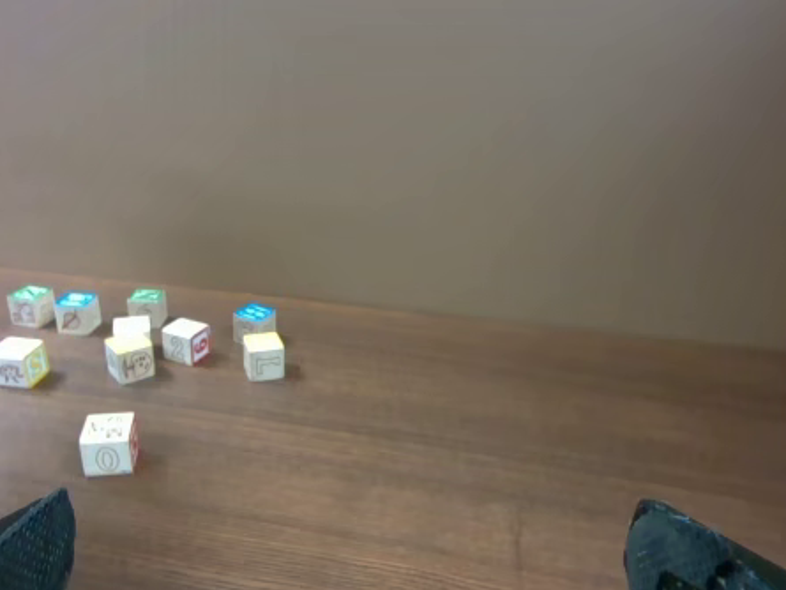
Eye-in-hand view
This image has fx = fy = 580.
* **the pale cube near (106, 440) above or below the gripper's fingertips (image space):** above
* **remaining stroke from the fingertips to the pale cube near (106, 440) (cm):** 22.1
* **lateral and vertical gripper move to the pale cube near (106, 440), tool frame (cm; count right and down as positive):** -15.5, 14.9
